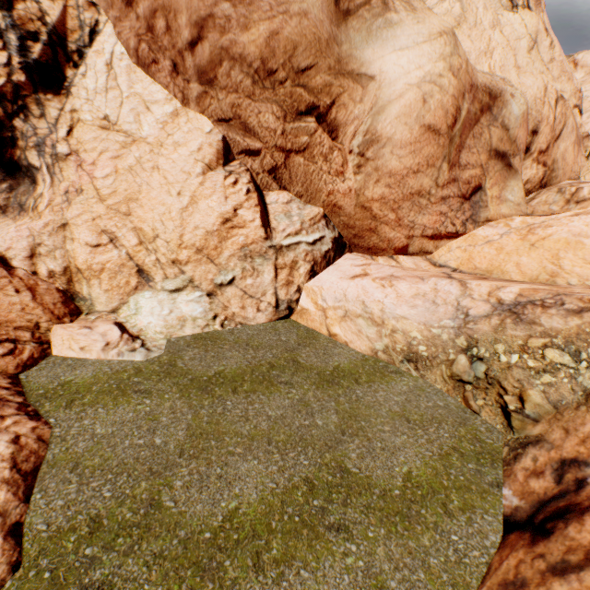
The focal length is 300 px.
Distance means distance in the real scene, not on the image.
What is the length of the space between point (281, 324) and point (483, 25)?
50.1 feet

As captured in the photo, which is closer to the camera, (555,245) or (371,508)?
(371,508)

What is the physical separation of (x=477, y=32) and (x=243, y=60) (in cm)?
1062

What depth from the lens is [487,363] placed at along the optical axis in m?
6.53

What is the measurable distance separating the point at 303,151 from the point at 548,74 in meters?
13.4

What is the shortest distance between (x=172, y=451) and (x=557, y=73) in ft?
71.1

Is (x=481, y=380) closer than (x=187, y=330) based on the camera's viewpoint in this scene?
Yes

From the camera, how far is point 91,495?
13.6ft

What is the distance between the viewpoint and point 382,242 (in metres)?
11.4

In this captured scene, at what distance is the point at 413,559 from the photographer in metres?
4.07

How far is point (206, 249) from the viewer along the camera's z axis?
8.88 metres

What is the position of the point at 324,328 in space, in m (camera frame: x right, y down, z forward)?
(0.93, 1.05, 9.16)

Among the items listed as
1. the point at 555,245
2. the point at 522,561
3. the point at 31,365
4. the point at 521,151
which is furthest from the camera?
the point at 521,151

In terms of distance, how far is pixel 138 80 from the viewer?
10016mm

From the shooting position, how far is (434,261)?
11.4 meters

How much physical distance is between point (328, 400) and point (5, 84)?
12.5 meters

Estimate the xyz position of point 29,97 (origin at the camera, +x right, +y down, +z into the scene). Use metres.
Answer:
(-7.94, -5.92, 8.84)

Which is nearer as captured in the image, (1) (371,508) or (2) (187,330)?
(1) (371,508)

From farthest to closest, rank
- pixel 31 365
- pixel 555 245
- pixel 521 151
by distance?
pixel 521 151
pixel 555 245
pixel 31 365

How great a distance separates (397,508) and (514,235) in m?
9.52

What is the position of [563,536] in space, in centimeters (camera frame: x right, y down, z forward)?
(332, 298, 364)

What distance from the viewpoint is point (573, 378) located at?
5.36m

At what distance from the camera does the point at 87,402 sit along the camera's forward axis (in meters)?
5.53
